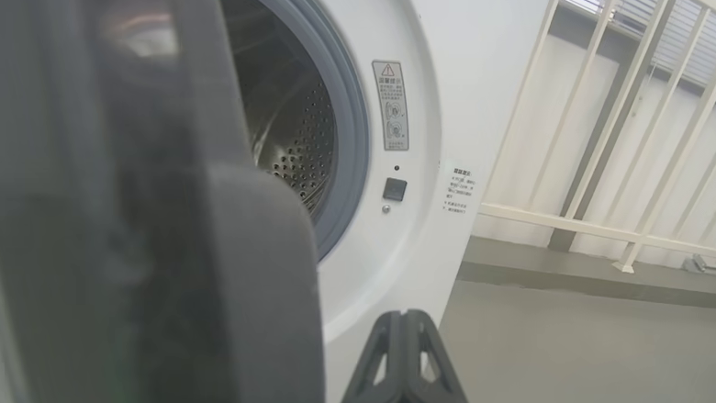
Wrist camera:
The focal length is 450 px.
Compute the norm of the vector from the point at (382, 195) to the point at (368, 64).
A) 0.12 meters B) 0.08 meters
A) 0.12 meters
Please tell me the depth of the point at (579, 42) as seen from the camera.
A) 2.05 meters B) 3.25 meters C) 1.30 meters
C) 1.30 meters
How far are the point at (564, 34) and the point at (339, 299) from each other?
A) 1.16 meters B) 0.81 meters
A) 1.16 meters
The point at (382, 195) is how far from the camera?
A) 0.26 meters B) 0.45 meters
B) 0.45 meters
